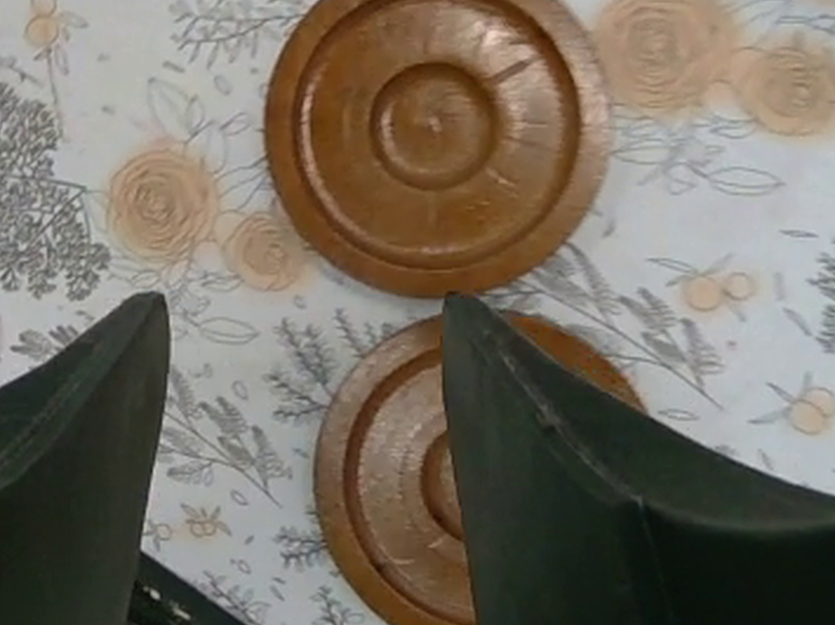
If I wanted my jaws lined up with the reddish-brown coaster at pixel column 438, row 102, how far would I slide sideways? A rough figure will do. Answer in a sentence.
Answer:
The TCP must translate sideways to align with the reddish-brown coaster at pixel column 438, row 102, by 4 centimetres right.
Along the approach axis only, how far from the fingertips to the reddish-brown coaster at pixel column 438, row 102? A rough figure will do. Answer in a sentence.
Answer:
To be level with the reddish-brown coaster at pixel column 438, row 102, the gripper must still advance 13 centimetres.
